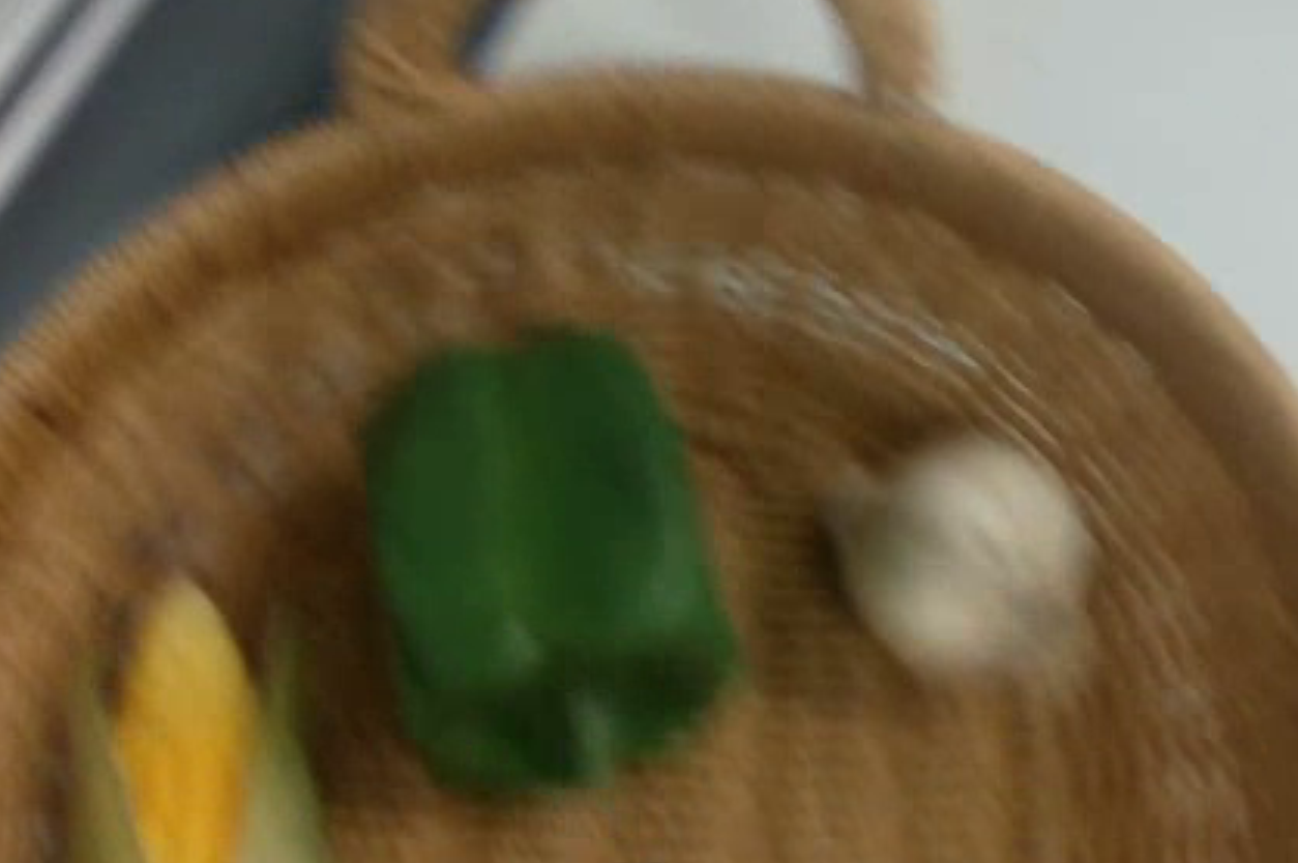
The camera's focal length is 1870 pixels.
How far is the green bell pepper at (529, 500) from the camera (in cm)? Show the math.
True size ≈ 8.4 cm
Opposite edges: (494, 347), (594, 783)
Size in the image = √((594 - 494)² + (783 - 347)²) = 447 px
Distance = focal length · true size / size in the image = 1870 · 8.4 / 447 = 35.1 cm
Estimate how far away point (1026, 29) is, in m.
0.45
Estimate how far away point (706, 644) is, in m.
0.33
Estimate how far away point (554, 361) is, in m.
0.35
